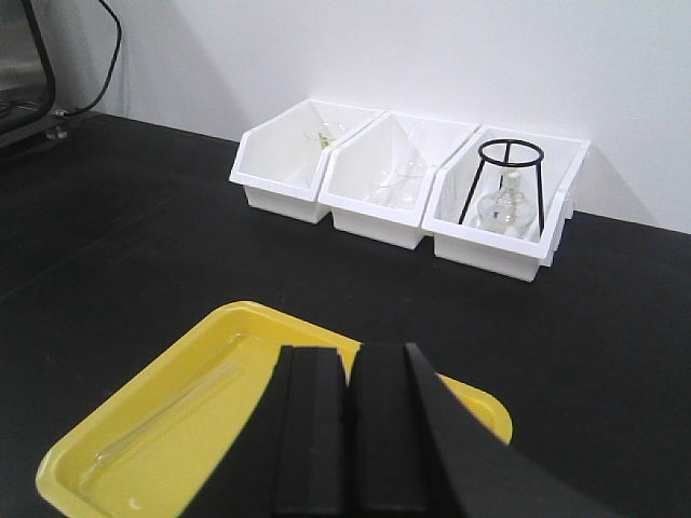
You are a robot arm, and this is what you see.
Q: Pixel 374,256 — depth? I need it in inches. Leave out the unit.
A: 29
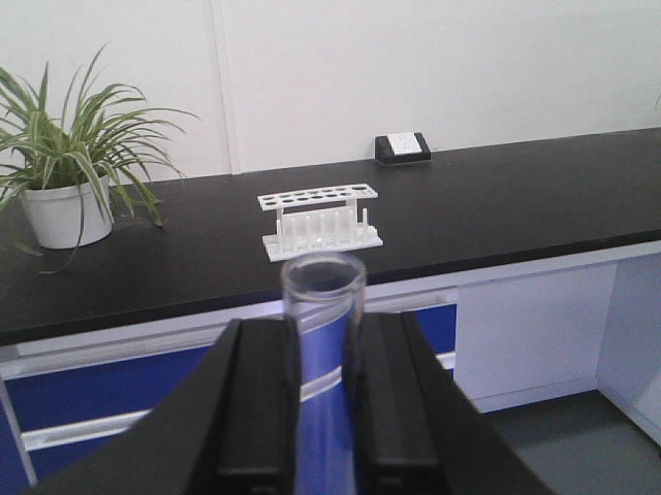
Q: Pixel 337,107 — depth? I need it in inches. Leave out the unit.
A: 58
